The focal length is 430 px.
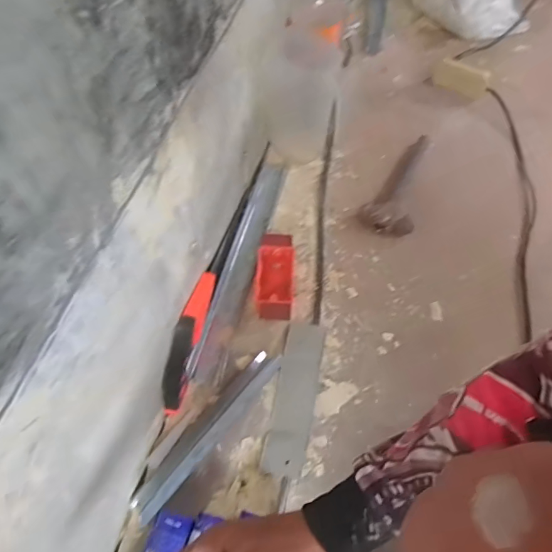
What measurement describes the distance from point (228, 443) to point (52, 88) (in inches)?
18.38

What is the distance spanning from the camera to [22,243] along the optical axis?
0.287 metres

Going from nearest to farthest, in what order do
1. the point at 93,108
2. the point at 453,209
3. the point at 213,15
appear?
the point at 93,108, the point at 213,15, the point at 453,209

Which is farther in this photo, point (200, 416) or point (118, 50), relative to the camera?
point (200, 416)

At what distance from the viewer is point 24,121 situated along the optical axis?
267mm

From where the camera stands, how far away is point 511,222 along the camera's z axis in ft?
2.543

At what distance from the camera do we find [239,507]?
53.4 centimetres

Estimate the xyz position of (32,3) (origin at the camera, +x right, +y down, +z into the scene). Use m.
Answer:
(-0.145, -0.163, 0.258)

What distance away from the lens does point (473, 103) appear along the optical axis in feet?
3.100

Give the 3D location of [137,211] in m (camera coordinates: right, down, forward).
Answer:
(-0.136, -0.063, 0.422)

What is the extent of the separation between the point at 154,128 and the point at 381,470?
0.368 m

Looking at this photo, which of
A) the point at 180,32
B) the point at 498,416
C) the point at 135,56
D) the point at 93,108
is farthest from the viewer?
the point at 180,32

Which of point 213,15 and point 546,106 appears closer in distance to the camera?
point 213,15

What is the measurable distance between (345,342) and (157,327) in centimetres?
28.9

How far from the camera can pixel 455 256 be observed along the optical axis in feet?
2.399

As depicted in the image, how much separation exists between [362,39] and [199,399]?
96.8 cm

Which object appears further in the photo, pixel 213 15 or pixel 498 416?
pixel 213 15

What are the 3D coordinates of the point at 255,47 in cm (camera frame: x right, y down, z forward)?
(-3.3, -37.1, 70.0)

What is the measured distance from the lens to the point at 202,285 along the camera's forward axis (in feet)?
2.065

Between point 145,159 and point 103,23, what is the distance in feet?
0.409

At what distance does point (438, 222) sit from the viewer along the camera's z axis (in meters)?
0.768

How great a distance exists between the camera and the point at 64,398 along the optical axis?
1.209ft

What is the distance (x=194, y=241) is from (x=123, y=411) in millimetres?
233
